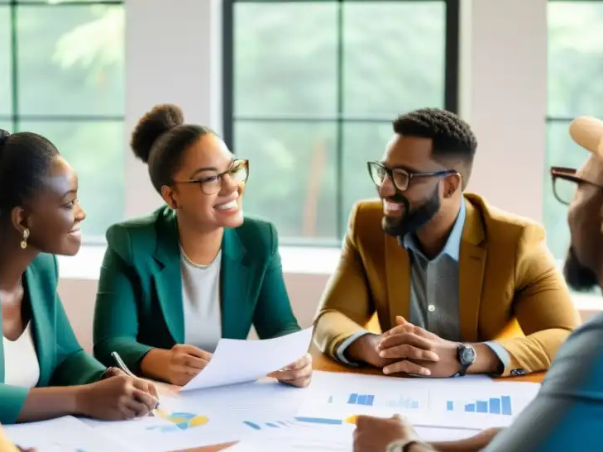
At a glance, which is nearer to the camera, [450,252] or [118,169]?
[450,252]

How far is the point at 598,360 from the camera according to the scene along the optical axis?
1215 millimetres

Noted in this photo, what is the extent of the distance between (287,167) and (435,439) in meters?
2.89

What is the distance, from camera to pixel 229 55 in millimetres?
4320

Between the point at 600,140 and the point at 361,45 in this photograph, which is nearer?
the point at 600,140

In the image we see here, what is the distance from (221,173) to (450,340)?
2.44ft

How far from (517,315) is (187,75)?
6.90 feet

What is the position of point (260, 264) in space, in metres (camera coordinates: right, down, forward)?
(-0.11, 0.11, 2.56)

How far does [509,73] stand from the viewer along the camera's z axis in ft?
12.7

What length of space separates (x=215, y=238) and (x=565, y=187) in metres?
1.24

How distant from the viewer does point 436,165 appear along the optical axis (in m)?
2.50

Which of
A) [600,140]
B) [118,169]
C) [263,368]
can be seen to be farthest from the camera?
[118,169]

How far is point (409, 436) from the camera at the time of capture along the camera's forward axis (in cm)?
150

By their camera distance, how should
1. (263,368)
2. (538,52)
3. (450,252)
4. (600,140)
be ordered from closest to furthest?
(600,140)
(263,368)
(450,252)
(538,52)

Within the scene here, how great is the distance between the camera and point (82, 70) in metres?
4.53

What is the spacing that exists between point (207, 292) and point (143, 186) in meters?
1.64

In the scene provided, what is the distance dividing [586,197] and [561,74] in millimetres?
2992

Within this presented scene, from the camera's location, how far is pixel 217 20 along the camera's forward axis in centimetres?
417

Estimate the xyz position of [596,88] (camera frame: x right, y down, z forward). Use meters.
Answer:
(1.32, -0.61, 4.22)

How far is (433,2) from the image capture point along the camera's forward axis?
13.9 ft

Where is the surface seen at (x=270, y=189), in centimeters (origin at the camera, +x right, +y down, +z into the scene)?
(-15, -17, 449)

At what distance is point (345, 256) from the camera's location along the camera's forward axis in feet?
8.57

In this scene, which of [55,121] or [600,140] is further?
[55,121]
